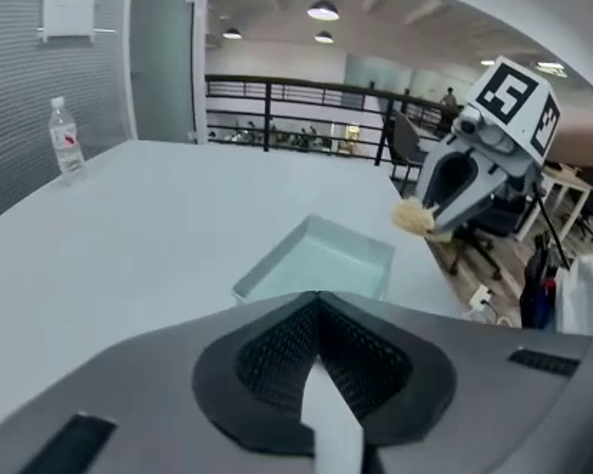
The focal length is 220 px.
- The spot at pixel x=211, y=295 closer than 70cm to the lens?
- Yes.
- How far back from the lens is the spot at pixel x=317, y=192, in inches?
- Approximately 18.5in.
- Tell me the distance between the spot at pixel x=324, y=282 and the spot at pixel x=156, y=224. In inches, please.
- Approximately 11.8in.
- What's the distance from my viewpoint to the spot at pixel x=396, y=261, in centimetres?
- Approximately 32.8cm.
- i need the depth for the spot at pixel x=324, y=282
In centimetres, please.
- Approximately 30.0cm.
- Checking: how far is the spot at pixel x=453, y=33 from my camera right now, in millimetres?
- Approximately 2242mm.
